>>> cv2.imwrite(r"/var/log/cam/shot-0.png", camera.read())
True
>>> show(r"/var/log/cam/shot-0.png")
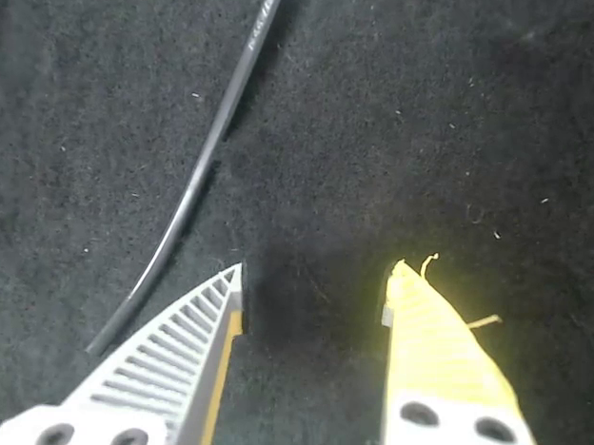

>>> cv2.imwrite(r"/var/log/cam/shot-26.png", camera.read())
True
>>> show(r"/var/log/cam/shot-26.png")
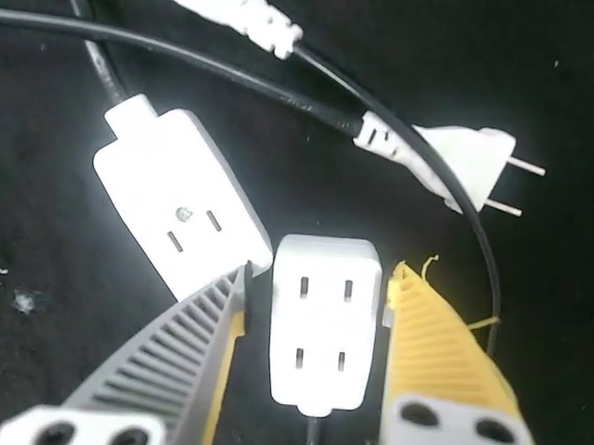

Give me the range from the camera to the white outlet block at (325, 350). 4.8 inches or so.
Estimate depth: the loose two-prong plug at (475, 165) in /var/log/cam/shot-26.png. Estimated at 4.4 inches.
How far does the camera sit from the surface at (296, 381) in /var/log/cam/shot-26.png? Its depth is about 5.0 inches.
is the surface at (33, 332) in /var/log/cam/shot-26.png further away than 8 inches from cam no
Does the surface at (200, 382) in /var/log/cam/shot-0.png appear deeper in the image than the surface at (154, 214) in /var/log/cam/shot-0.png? no
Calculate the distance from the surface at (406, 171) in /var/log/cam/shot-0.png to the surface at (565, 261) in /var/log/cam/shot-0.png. Somewhere around 2.2 inches.
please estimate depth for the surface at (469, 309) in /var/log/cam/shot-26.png It's about 5.3 inches away.
